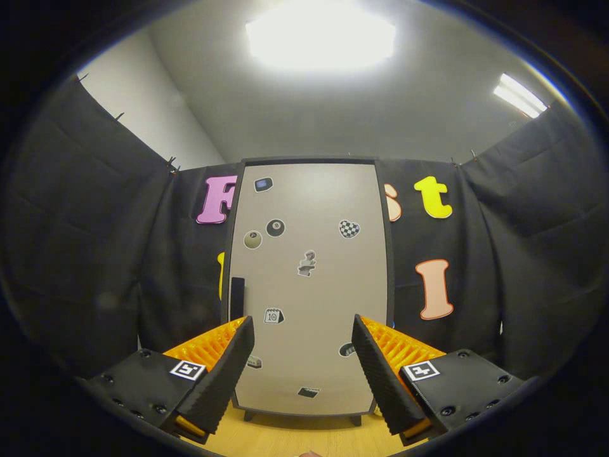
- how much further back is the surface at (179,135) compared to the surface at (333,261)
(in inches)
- approx. 40.5 inches
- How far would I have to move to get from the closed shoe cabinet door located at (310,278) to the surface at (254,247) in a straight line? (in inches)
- approx. 5.7 inches
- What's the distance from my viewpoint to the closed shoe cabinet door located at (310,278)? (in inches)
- approx. 16.2 inches
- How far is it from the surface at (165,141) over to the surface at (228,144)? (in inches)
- approx. 32.4 inches
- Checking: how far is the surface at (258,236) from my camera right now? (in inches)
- approx. 17.9 inches
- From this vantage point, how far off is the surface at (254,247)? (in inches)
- approx. 17.6 inches
